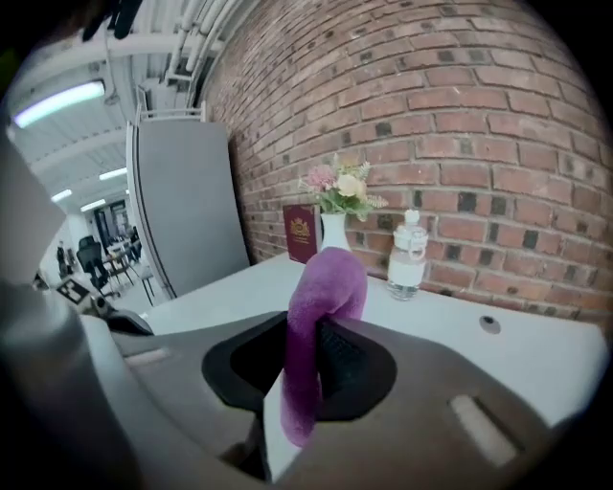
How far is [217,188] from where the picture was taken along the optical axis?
0.734 meters

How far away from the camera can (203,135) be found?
60.5cm

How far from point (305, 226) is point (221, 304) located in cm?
36.1

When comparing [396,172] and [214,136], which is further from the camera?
[214,136]

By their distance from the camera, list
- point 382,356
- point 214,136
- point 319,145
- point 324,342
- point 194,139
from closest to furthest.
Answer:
point 382,356 → point 324,342 → point 319,145 → point 194,139 → point 214,136

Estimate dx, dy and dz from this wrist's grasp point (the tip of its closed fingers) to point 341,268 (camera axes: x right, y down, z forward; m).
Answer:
(0.038, -0.031, 0.001)

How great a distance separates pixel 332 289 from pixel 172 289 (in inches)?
35.75

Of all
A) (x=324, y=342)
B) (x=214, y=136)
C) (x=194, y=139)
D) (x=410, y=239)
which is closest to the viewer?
(x=324, y=342)

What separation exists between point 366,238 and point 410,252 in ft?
0.523

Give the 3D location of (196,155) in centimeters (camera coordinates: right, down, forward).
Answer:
(-56.3, -45.8, 61.1)

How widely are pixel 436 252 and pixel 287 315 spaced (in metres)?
0.383

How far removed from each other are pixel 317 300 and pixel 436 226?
35.4 centimetres

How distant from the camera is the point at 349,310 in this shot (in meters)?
0.105

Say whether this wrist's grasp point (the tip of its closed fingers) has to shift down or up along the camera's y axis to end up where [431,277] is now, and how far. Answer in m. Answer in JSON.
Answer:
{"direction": "down", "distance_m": 0.042}

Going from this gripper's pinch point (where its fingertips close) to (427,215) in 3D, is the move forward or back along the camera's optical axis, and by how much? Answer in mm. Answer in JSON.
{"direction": "forward", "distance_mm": 165}

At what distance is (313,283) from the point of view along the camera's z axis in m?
0.100

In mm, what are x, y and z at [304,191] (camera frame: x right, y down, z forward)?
(10, -180, 519)

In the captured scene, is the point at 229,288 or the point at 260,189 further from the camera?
the point at 260,189

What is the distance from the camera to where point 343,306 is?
10.3 centimetres

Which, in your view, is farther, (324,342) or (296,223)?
(296,223)

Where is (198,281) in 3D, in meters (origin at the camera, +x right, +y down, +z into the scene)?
(-0.589, 0.238, 0.712)

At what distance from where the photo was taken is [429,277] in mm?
298

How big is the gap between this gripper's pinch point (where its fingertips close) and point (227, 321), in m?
0.299

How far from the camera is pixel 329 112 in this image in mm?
349

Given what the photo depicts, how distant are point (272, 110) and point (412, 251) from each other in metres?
0.723

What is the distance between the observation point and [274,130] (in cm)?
52.3

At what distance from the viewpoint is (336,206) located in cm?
29.4
